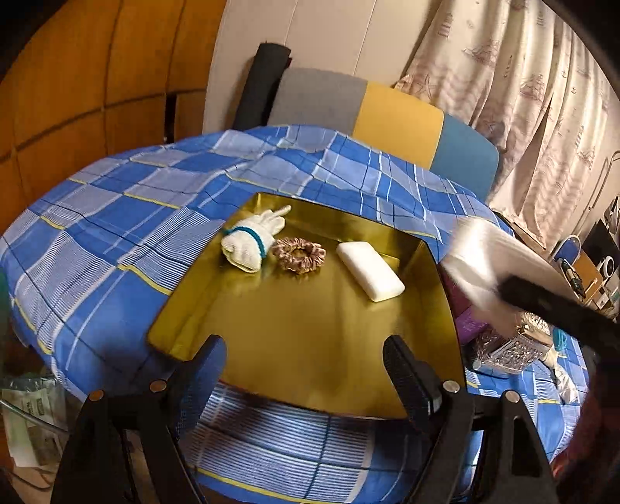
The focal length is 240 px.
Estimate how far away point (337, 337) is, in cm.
24.1
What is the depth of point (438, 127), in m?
0.80
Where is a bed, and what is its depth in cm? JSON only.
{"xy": [116, 240], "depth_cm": 27.0}
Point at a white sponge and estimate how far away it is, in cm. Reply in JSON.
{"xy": [370, 270], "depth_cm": 29.6}
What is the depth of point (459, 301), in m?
0.23
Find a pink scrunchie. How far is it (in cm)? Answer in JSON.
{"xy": [298, 254], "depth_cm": 31.4}
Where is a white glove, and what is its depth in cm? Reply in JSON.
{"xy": [252, 240], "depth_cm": 27.0}
